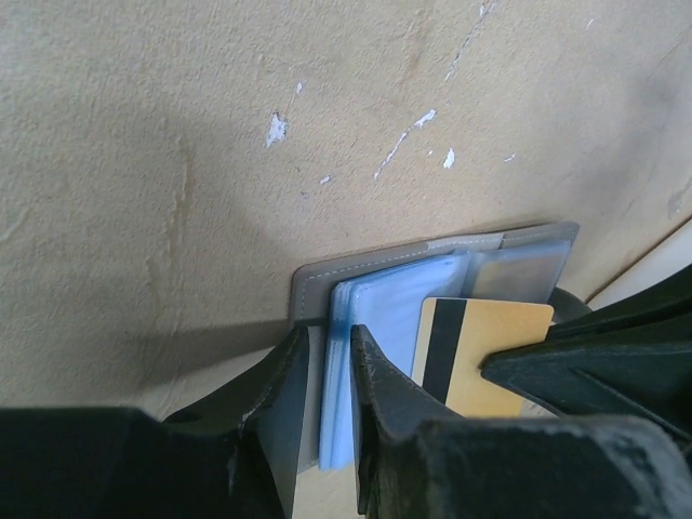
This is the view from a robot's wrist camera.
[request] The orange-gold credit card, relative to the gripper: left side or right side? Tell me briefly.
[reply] Right for the orange-gold credit card.
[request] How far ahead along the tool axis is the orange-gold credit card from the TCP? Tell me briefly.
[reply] 0.021 m.
